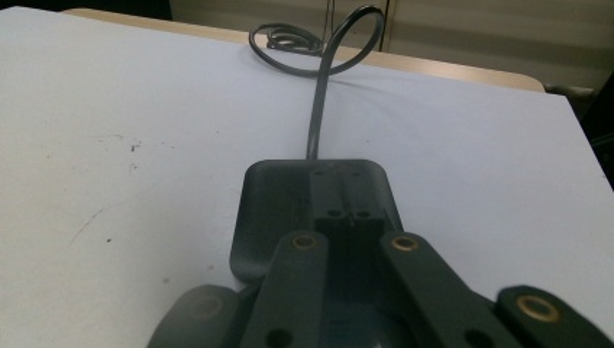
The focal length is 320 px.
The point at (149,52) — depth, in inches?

About 15.0 in

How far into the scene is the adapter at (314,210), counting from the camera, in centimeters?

About 8.5 cm

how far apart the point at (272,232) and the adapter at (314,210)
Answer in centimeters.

About 1.3 cm

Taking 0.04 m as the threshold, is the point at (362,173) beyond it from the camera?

Yes

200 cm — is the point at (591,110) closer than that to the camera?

Yes

